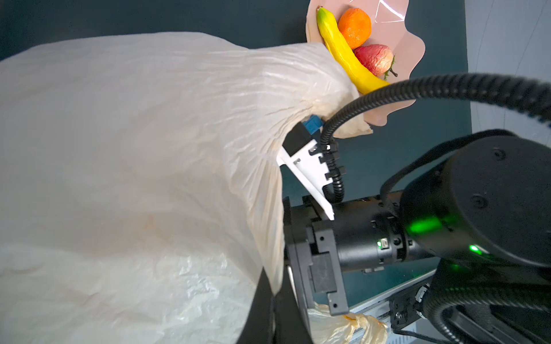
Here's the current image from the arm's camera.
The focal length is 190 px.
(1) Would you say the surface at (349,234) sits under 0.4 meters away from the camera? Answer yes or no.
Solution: Yes.
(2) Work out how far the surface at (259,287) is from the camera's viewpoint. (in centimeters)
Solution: 8
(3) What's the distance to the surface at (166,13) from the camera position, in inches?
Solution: 10
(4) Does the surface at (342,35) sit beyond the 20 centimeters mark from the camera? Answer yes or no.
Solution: Yes.
